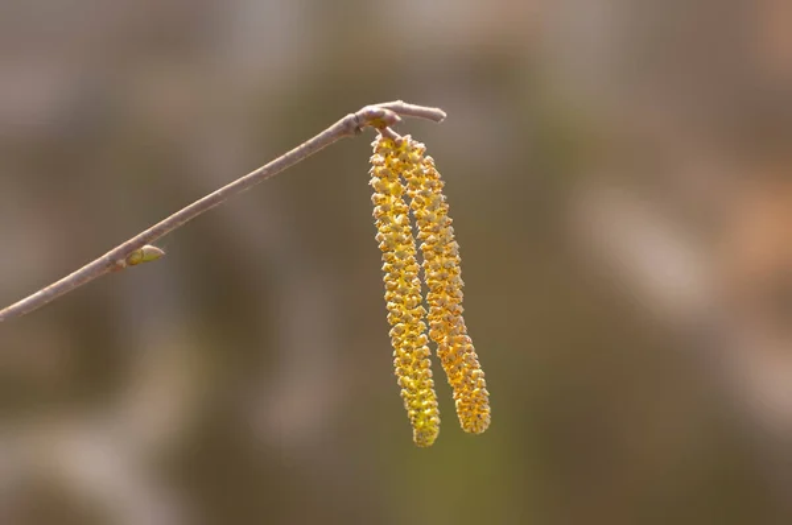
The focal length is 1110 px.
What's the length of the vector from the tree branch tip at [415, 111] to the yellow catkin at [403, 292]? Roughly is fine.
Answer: 3cm
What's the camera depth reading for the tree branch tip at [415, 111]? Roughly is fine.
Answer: 19cm
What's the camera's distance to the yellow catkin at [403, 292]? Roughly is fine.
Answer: 20cm
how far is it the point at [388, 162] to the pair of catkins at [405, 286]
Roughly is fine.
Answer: 2cm
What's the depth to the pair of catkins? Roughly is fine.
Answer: 20cm
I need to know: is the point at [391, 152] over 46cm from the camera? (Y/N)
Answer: N
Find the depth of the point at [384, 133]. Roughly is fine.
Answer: 19cm
